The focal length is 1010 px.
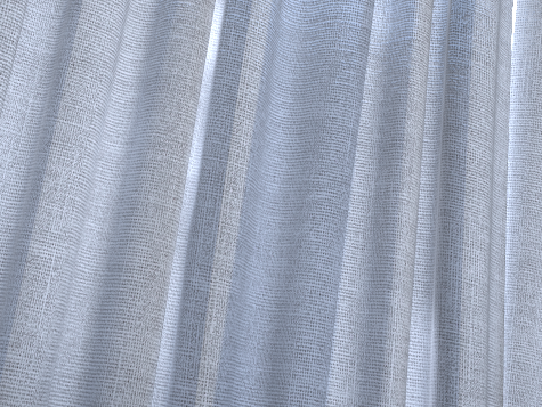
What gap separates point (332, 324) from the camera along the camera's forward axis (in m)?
1.28

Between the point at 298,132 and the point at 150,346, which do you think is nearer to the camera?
the point at 150,346

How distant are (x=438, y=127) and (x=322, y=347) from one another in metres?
0.38

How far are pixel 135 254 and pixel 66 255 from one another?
0.08 meters

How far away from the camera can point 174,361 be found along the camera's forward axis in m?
1.21

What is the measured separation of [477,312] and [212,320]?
1.21 ft

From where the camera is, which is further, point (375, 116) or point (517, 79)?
point (517, 79)

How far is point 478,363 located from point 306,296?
257 mm

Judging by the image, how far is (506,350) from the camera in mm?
1442

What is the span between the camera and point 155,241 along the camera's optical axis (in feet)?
3.98

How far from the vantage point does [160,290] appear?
1.21 metres

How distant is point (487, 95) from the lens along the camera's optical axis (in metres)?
1.43

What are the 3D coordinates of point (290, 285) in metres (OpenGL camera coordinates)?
(0.02, -0.10, -1.29)

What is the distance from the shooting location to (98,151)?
4.09 feet

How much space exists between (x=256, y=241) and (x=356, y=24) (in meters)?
0.32

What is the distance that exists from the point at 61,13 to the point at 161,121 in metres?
0.19

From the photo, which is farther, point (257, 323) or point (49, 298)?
point (257, 323)

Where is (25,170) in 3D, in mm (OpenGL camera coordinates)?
(-295, 40, -1211)

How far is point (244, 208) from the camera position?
127 centimetres

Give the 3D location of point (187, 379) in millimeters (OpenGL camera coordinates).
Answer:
(-98, -206, -1198)

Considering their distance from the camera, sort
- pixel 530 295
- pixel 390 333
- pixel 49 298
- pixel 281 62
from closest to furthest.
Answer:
pixel 49 298 < pixel 390 333 < pixel 281 62 < pixel 530 295

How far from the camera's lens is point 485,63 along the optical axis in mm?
1438

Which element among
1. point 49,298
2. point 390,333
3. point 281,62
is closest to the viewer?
point 49,298
